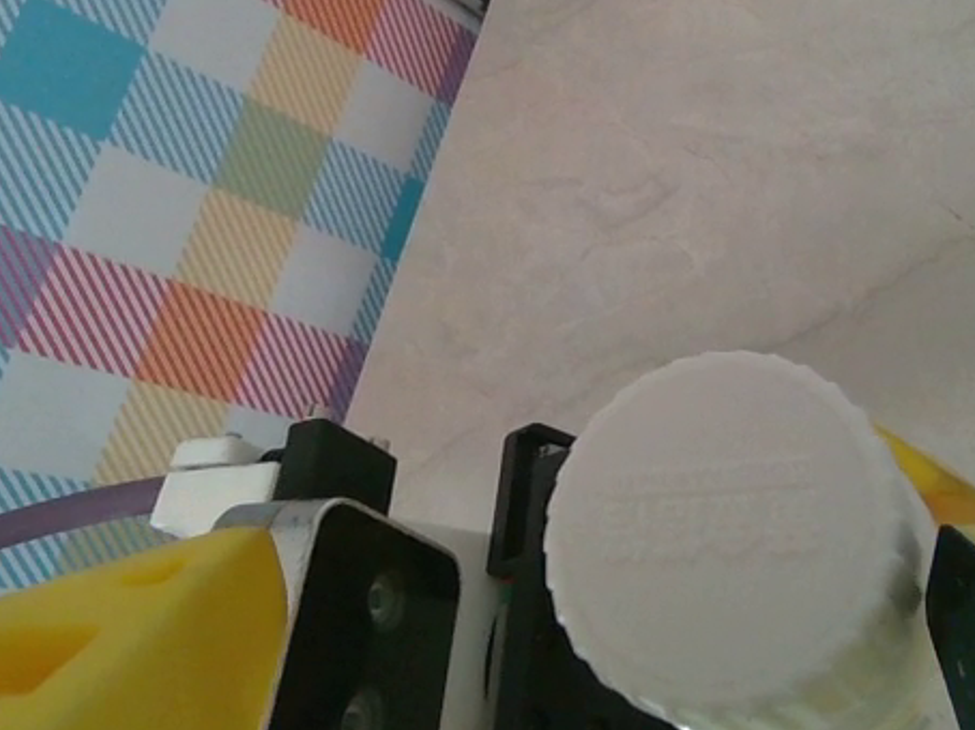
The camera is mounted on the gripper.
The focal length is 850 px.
### Shift needed to aim at the white cap seen at (735,518), excluding any forward motion? Report lengths in centimetres. Use a full sentence.
The gripper is lined up with the white cap seen at (735,518) once it moves 1.4 centimeters to the right and 0.5 centimeters up.

